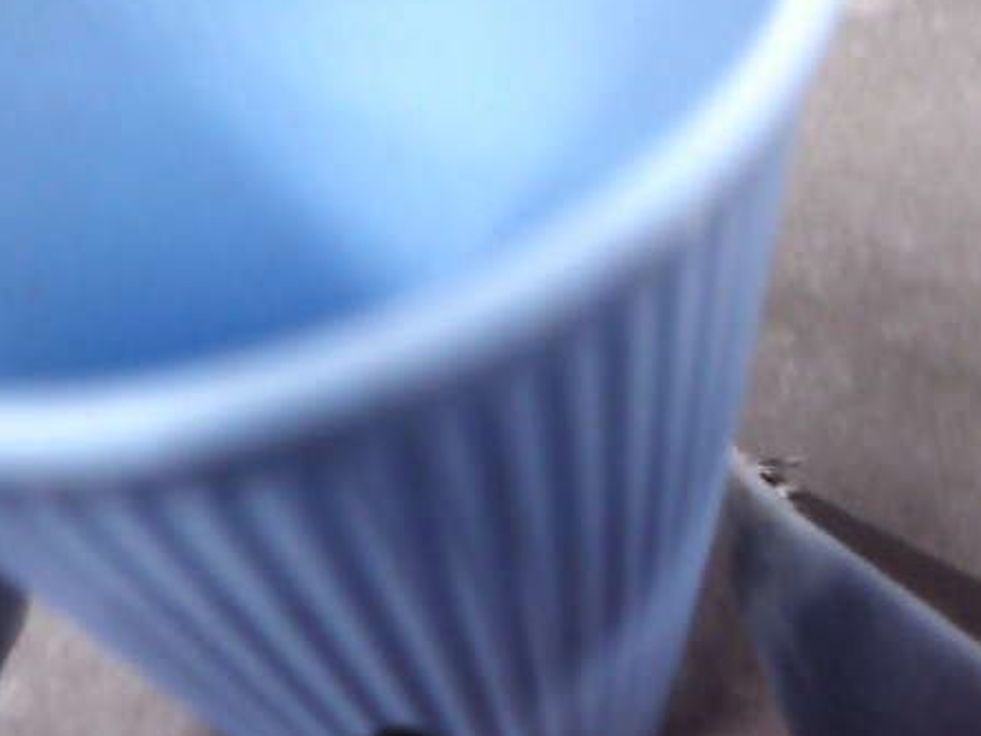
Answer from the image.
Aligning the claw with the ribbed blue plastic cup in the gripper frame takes 2 cm left and 4 cm up.
